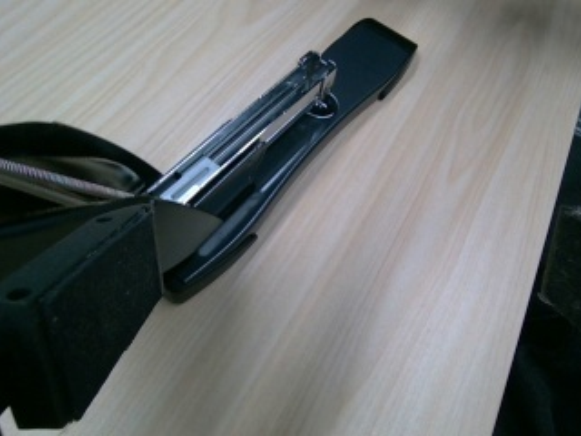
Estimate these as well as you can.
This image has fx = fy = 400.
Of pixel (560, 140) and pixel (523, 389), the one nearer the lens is pixel (523, 389).
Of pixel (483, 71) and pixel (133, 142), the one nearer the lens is pixel (133, 142).
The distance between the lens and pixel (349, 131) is 24.8 cm.
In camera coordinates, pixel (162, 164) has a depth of 22.8 cm.
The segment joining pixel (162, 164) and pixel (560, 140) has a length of 26.3 cm.
